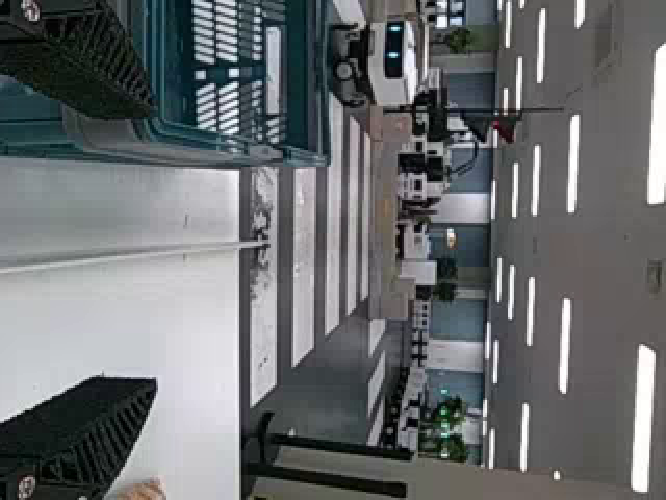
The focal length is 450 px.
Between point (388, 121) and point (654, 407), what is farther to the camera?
point (388, 121)

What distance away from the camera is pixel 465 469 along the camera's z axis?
2829 mm

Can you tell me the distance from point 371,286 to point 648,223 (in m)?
3.636

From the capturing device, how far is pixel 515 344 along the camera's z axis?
9472 millimetres

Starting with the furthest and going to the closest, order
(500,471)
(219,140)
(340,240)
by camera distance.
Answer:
(340,240) → (500,471) → (219,140)

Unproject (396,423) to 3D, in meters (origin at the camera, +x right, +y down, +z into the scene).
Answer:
(1.271, 3.498, 9.094)

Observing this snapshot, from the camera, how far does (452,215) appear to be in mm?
13811

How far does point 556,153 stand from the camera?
22.242 ft

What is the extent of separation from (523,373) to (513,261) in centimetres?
270.3

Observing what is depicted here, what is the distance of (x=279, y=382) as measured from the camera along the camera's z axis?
3.019 metres

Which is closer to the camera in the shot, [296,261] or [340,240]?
[296,261]

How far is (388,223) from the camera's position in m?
7.302

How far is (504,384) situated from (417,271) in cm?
327.3

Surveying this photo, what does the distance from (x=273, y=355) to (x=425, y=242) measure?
23.502 feet

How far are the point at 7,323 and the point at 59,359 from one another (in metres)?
0.057

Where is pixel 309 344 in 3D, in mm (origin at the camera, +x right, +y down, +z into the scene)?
(-197, 773, 3688)

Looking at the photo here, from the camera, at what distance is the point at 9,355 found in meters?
0.301

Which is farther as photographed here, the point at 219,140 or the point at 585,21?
the point at 585,21

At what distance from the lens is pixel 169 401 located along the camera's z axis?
487mm

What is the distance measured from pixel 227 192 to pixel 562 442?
6.697 meters

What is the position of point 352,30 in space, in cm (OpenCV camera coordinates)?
(18.3, -205.8, 420.1)

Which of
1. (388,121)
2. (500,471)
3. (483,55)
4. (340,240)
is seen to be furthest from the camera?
(483,55)

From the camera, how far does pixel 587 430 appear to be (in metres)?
5.016
